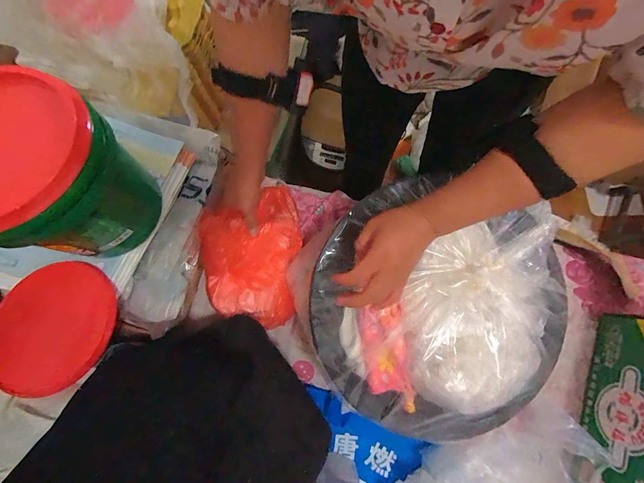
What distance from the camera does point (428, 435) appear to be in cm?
43.4

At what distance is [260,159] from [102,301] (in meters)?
0.40

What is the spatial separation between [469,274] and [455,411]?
19.3cm

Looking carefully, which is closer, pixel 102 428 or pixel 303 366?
pixel 102 428

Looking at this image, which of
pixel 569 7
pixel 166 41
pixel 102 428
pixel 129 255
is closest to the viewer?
pixel 569 7

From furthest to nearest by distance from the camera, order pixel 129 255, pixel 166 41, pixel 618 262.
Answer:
1. pixel 618 262
2. pixel 166 41
3. pixel 129 255

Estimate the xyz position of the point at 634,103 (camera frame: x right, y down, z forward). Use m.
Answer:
(0.238, -0.105, 0.223)

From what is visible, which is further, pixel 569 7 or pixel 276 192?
pixel 276 192

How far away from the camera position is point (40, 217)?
291mm

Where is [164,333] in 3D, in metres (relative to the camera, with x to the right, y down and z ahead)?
(-0.248, 0.145, 0.463)

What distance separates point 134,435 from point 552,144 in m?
0.59

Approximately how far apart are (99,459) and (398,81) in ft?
2.06

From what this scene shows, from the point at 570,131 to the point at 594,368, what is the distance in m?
0.55

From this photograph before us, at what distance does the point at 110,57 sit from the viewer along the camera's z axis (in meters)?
0.48

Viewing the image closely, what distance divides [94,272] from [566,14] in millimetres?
683

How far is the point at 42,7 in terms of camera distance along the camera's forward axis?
53.4 cm

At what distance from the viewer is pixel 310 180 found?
39.85 inches

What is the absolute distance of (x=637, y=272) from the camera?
0.61 metres

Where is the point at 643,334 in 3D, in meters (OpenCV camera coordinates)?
(0.551, 0.159, 0.502)

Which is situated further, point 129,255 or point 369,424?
point 369,424

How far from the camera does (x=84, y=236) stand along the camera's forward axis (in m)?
0.36

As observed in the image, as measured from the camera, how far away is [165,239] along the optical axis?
49.1 centimetres

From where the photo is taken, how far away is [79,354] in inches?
20.04
